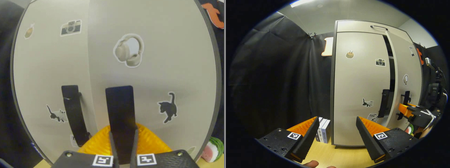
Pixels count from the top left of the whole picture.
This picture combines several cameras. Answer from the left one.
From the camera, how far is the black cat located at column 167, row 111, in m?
About 0.130 meters.
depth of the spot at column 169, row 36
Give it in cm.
Looks like 11.8 centimeters.
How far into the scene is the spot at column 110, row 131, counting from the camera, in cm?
It's roughly 11.5 centimeters from the lens.
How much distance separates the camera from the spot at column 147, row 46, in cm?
I'd say 12.2 centimeters.
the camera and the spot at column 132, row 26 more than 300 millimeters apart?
no
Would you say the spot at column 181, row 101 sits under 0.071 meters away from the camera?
no
